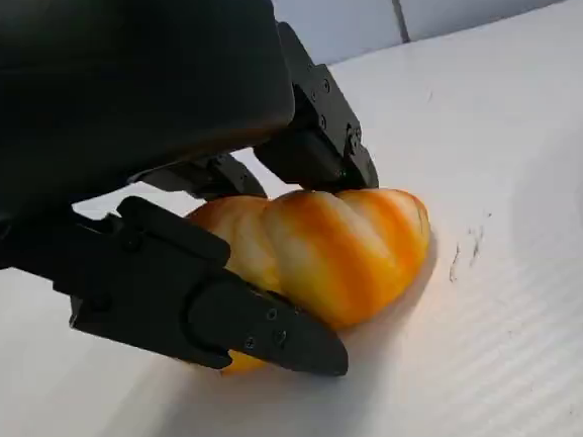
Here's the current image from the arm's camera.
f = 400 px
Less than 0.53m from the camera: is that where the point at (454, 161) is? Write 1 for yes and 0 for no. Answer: 1
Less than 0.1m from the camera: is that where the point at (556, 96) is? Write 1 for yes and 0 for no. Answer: 0
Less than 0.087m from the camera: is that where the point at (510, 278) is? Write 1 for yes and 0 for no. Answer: 0
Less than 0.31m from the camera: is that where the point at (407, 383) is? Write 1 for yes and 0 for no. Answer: 1
